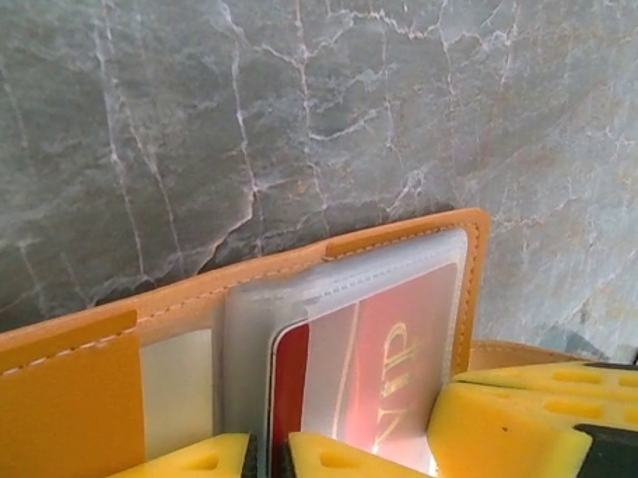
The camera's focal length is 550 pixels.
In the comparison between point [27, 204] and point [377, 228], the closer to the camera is point [27, 204].
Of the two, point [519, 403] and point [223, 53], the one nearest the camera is point [223, 53].
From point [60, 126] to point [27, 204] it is 0.010 metres.
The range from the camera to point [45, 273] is 0.067 metres.
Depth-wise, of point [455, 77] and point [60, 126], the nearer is point [60, 126].
